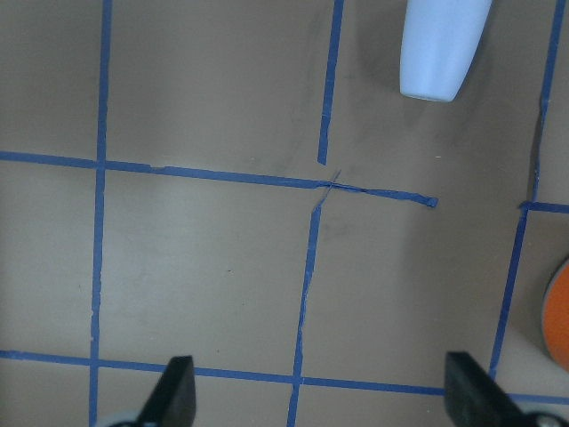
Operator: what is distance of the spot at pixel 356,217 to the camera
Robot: Approx. 18.7 inches.
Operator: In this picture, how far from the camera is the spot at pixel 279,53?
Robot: Approx. 17.5 inches.
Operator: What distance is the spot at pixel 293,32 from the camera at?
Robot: Approx. 17.4 inches.
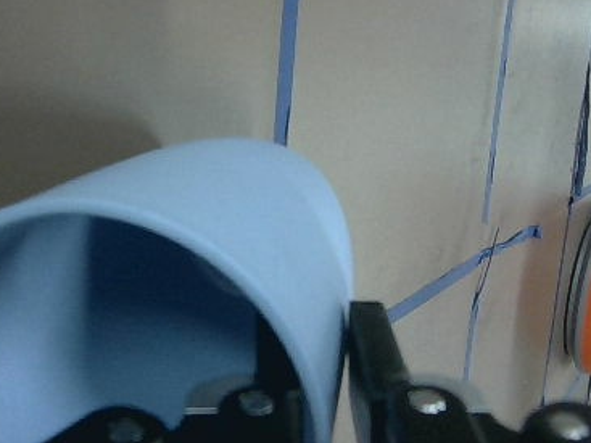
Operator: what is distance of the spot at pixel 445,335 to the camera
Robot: Approx. 18.1 inches.
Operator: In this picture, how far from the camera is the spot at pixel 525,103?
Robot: Approx. 20.6 inches.
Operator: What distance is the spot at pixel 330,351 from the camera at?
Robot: Approx. 5.7 inches.
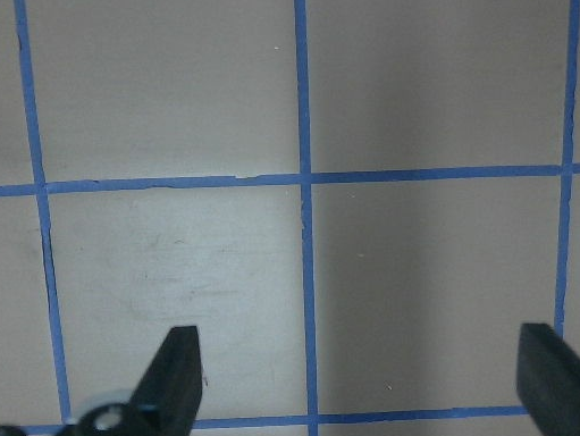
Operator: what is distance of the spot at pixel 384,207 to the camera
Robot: Approx. 19.1 inches.
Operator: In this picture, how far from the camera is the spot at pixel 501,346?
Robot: Approx. 19.5 inches.
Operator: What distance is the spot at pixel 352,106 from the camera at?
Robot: Approx. 18.7 inches.
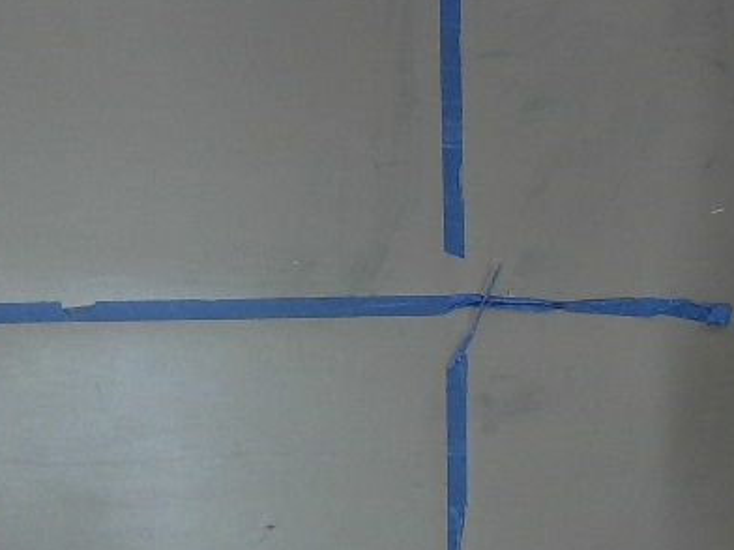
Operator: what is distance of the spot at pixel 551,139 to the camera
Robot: Approx. 16.4 inches.
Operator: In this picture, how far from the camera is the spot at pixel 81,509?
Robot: Approx. 17.6 inches.
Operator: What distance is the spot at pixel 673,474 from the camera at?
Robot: Approx. 16.8 inches.
